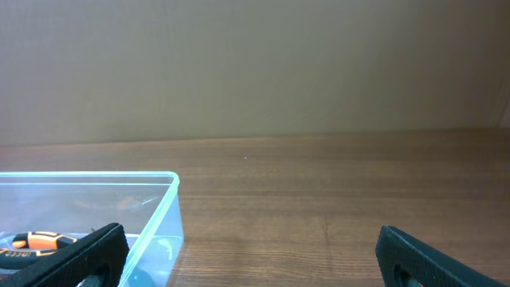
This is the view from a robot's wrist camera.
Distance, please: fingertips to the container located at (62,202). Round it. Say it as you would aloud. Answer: thirty-six centimetres
